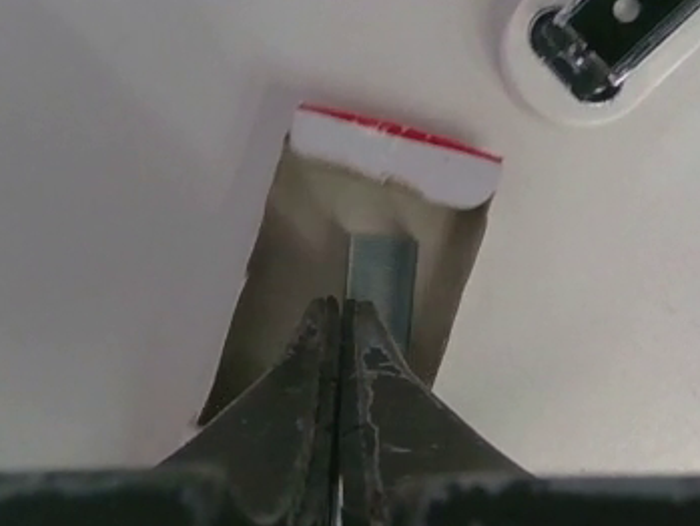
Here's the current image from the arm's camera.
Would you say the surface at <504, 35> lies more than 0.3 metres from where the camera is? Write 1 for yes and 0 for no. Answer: 0
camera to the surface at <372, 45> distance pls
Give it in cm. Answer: Close to 15.6 centimetres.
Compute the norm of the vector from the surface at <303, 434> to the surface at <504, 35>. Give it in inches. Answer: Approximately 3.6 inches.
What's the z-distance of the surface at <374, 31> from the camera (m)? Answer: Approximately 0.156 metres.
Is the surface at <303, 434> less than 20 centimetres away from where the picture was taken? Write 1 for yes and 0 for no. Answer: 1
